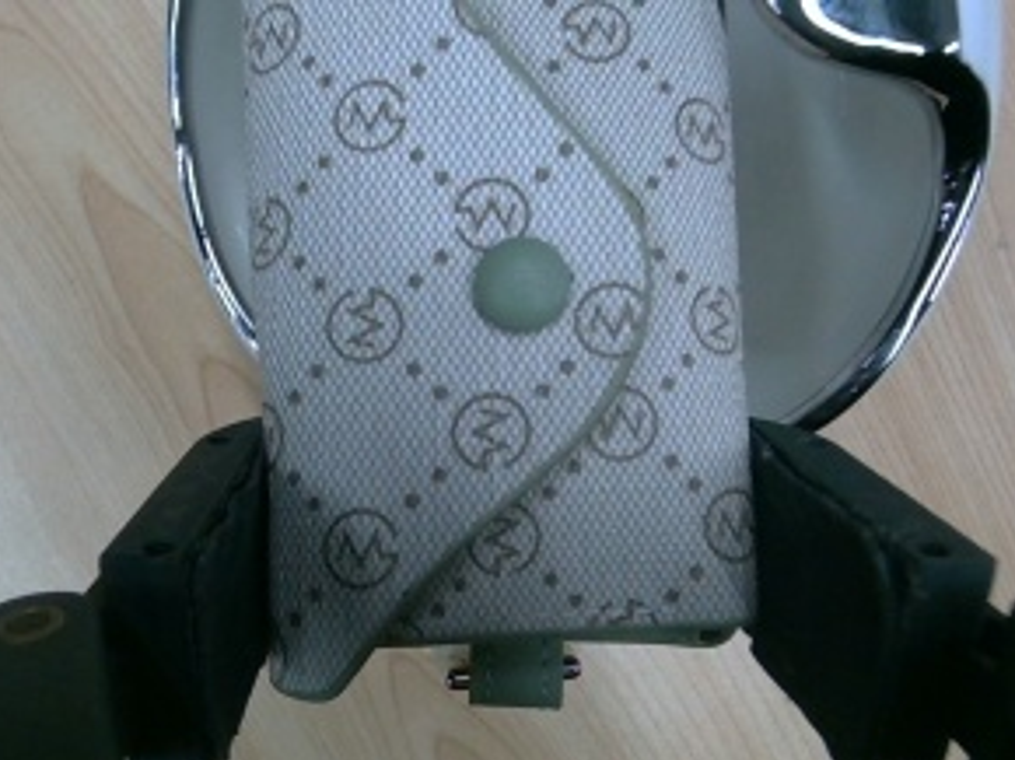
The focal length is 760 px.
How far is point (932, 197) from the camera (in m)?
0.107
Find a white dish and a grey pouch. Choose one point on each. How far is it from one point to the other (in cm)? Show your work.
White dish: at (932, 106), depth ≈ 10.0 cm
Grey pouch: at (491, 316), depth ≈ 8.2 cm
Offset in the image plane ≈ 6.7 cm
Depth offset = 10.0 - 8.2 = 1.8 cm
Straight-line distance = √(offset in the image plane² + depth offset²) = √(6.7² + 1.8²) = 6.9 cm
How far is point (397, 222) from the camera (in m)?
0.083
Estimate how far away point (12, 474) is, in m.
0.202
